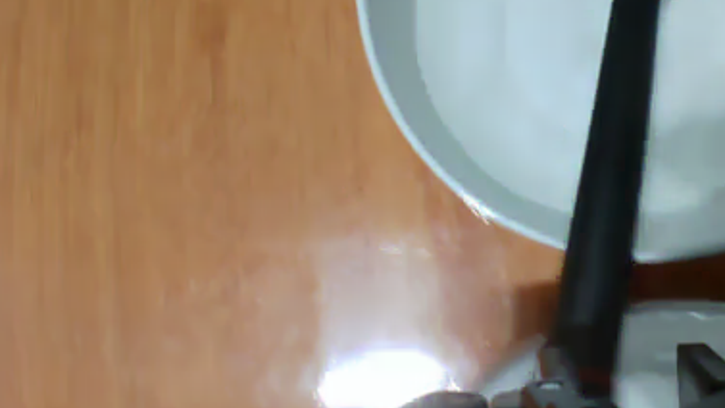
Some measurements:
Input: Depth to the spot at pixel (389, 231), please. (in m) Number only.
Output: 0.376
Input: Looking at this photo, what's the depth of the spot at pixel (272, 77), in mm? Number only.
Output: 380
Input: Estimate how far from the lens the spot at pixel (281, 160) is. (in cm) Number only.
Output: 38.0
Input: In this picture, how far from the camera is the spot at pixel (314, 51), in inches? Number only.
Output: 14.9
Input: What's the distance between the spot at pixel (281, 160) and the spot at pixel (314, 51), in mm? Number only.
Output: 49
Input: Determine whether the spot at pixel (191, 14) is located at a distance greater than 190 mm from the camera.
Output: yes
